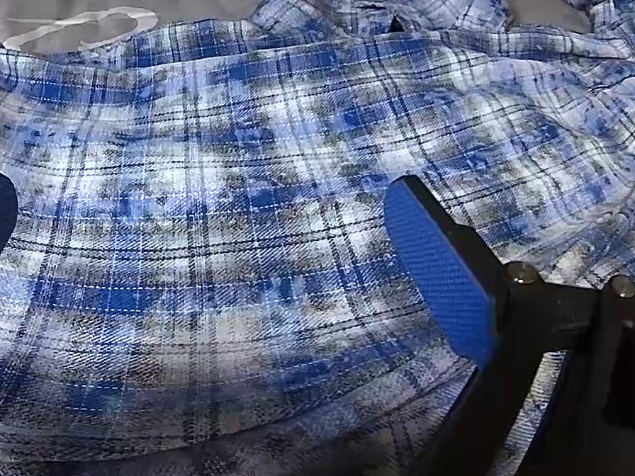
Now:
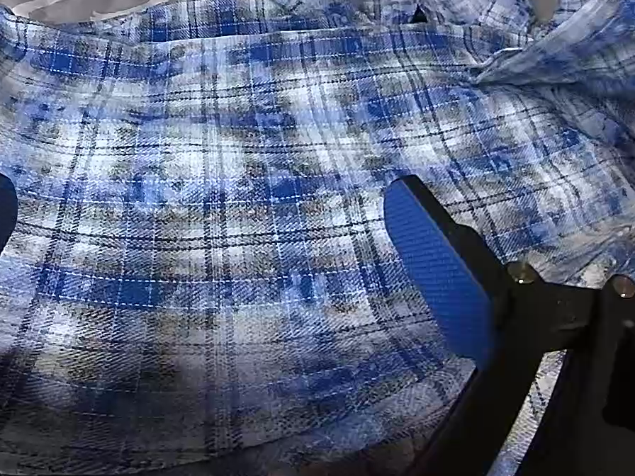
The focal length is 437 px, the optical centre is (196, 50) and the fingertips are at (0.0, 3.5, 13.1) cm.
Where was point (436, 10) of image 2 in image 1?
[412, 19]
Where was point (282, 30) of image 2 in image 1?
[260, 49]
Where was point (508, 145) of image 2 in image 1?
[485, 144]
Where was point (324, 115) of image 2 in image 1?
[301, 128]
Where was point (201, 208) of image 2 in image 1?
[184, 220]
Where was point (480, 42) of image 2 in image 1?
[459, 45]
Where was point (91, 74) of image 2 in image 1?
[79, 101]
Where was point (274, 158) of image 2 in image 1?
[253, 170]
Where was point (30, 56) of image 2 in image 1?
[22, 86]
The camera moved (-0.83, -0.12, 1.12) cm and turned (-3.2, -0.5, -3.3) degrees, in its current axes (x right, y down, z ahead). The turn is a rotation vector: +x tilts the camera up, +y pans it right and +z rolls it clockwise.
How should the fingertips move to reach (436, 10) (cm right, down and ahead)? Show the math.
In image 1: (412, 19)
Lens distortion: too large to triangulate
Depth by eye: about 25.6 cm
Right of the camera: about 15.8 cm
Down from the camera: about -2.6 cm
Offset = (right, down, depth) - fingertips = (15.8, -2.6, 25.6) - (0.0, 3.5, 13.1) = (15.8, -6.1, 12.5) cm
Between the fingers? no
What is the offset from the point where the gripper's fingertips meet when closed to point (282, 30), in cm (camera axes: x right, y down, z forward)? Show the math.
In image 1: (260, 49)
Lens distortion: too large to triangulate
Depth by eye: about 23.5 cm
Right of the camera = (x - centre x) * depth / focal length = (282 - 196) * 23.5 / 437 = 4.6 cm
Down from the camera = (y - centre y) * depth / focal length = (30 - 50) * 23.5 / 437 = -1.1 cm
Offset = (right, down, depth) - fingertips = (4.6, -1.1, 23.5) - (0.0, 3.5, 13.1) = (4.6, -4.6, 10.4) cm
Between the fingers? no
